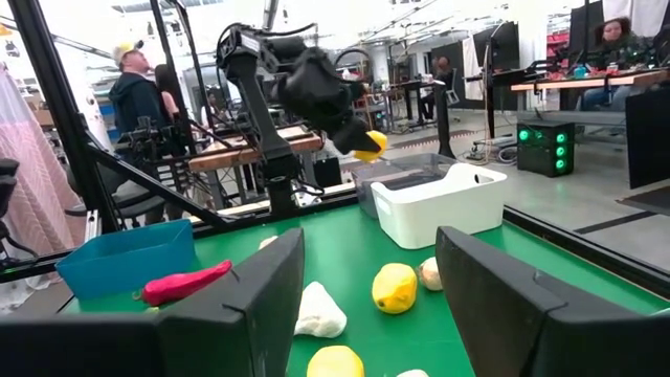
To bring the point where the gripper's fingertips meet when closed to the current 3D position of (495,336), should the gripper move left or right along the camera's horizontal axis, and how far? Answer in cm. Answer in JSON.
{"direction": "right", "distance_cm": 2.4}

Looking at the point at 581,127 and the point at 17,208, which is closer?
the point at 17,208

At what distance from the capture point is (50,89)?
0.61 meters

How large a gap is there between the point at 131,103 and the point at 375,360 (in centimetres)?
241.6

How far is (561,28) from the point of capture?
3477 millimetres

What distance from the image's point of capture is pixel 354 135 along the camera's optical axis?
55.0 centimetres

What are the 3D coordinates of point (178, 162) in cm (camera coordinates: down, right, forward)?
(-15.1, -98.4, 214.7)

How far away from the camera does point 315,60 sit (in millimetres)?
499

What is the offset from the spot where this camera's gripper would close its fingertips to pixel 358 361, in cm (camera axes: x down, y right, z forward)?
(12.9, 1.0, 17.5)

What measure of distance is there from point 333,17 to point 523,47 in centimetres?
241.2

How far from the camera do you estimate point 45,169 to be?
3.04 metres

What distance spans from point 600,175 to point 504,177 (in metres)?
3.18

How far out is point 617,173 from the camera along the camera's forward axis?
9.618 ft

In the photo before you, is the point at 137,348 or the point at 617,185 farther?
the point at 617,185

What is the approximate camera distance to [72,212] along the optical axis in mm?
2263

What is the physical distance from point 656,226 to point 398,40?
3681 mm

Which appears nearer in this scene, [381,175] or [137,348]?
[137,348]

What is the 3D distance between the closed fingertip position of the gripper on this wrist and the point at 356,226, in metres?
0.56

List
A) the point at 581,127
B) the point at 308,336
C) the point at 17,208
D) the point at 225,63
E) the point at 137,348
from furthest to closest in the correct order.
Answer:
1. the point at 581,127
2. the point at 17,208
3. the point at 225,63
4. the point at 308,336
5. the point at 137,348

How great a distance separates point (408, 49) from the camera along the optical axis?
479.3 centimetres

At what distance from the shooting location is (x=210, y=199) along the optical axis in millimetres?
2274

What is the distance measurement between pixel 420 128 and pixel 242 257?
4729mm

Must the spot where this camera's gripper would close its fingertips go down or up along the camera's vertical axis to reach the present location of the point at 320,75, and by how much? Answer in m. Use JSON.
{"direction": "up", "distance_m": 0.184}

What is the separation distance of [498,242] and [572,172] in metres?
3.32

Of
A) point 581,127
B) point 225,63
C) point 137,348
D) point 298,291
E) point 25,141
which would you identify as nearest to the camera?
point 137,348

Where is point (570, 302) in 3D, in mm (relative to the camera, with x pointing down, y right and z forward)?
(20, 42, 59)

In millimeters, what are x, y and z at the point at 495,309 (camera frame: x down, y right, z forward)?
(26, 34, 72)
